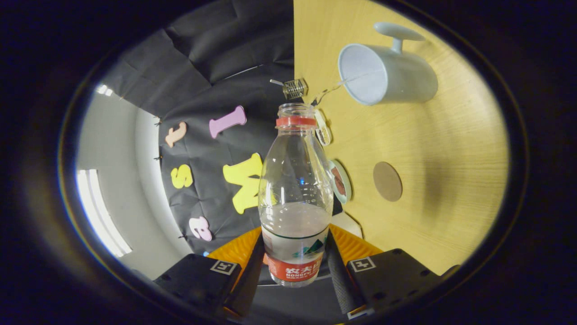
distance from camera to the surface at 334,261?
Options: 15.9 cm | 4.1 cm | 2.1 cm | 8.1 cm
8.1 cm
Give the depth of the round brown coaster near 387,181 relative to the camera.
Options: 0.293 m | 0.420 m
0.293 m
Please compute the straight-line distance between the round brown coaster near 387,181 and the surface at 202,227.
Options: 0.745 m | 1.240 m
1.240 m
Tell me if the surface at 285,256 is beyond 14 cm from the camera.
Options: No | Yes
No
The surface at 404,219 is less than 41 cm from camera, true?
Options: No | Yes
Yes
